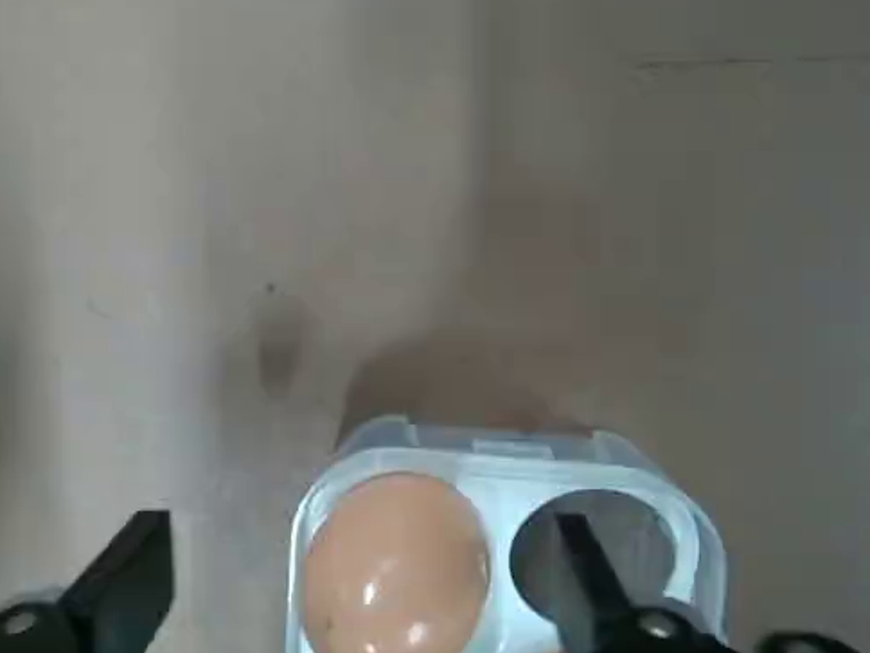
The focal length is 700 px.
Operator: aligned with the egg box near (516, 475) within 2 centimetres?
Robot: no
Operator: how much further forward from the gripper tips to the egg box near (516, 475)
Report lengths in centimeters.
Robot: 1.4
